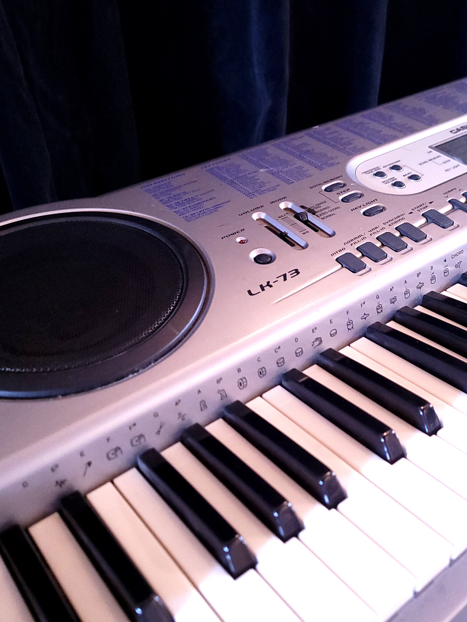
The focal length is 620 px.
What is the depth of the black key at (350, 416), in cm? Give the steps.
Edge pixels: (286, 372), (404, 455)
Real size ≈ 7.8 cm
Apparent size = √((404 - 286)² + (455 - 372)²) = 144 px
Depth = focal length · real size / apparent size = 620 · 7.8 / 144 = 33.6 cm
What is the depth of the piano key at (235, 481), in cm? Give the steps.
Edge pixels: (188, 428), (297, 534)
Real size ≈ 7.4 cm
Apparent size = √((297 - 188)² + (534 - 428)²) = 152 px
Depth = focal length · real size / apparent size = 620 · 7.4 / 152 = 30.2 cm
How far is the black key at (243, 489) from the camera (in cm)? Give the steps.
Edge pixels: (188, 427), (297, 533)
Real size ≈ 7.4 cm
Apparent size = √((297 - 188)² + (533 - 427)²) = 152 px
Depth = focal length · real size / apparent size = 620 · 7.4 / 152 = 30.2 cm
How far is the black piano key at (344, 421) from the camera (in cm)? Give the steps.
Edge pixels: (286, 372), (404, 455)
Real size ≈ 7.8 cm
Apparent size = √((404 - 286)² + (455 - 372)²) = 144 px
Depth = focal length · real size / apparent size = 620 · 7.8 / 144 = 33.6 cm
